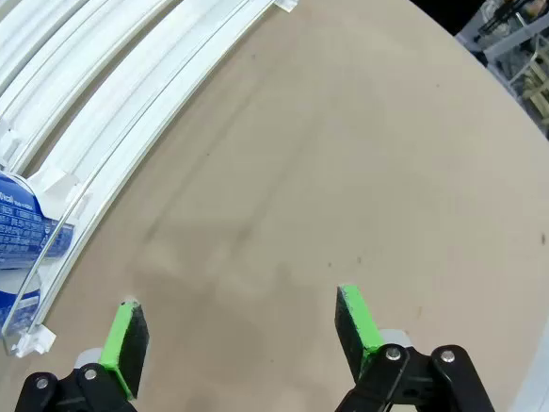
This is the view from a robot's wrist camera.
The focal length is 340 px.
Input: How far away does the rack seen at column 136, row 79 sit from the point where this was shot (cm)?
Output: 24 cm
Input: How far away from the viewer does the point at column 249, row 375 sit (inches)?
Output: 9 in
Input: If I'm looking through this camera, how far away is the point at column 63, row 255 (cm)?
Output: 21 cm
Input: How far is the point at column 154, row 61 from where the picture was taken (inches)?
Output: 10 in
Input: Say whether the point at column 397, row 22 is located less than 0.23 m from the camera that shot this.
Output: no
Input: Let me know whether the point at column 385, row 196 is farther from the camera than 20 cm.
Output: yes
